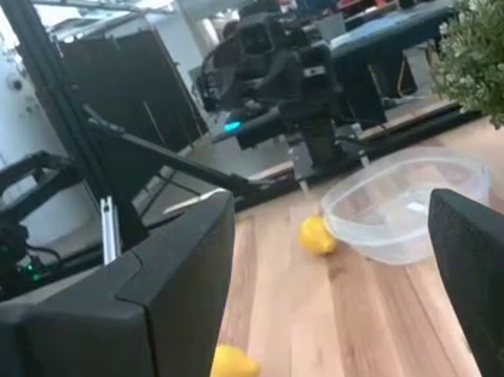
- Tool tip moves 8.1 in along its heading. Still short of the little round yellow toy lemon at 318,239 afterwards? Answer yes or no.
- yes
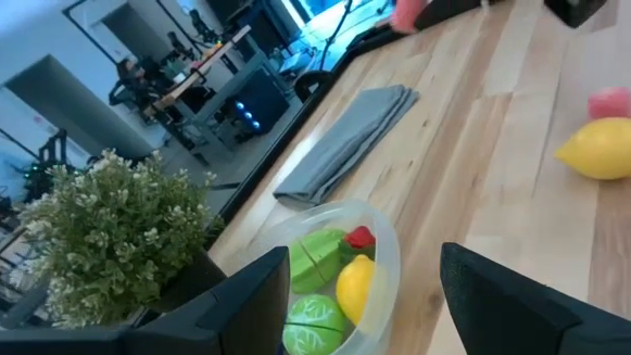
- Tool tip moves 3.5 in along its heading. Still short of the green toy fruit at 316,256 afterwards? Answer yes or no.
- yes
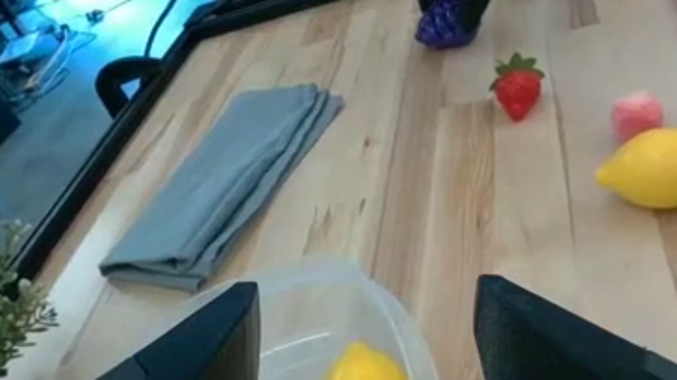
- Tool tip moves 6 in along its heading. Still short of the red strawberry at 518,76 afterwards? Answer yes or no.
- yes
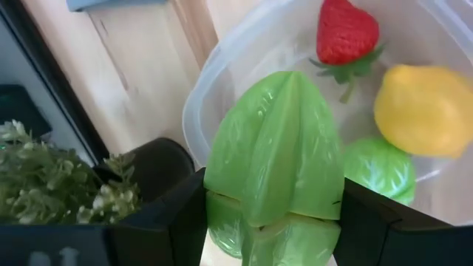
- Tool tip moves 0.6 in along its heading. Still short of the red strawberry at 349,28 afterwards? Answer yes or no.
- yes
